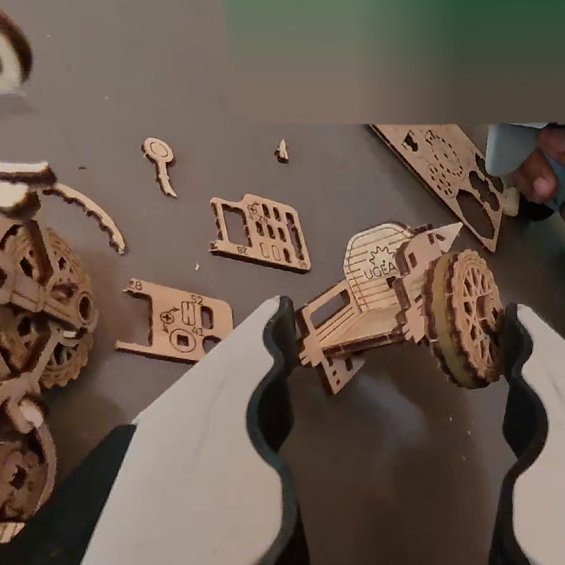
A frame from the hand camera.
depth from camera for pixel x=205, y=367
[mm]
Approximately 111 mm.
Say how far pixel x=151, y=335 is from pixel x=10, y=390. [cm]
About 5.9 cm apart.
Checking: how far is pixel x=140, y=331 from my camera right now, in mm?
Roughly 160 mm from the viewpoint.
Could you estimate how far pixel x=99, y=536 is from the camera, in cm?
Pixel x=99, y=536 sits about 7.7 cm away.
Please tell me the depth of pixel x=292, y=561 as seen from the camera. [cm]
That's 6.8 cm.
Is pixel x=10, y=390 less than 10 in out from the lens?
yes
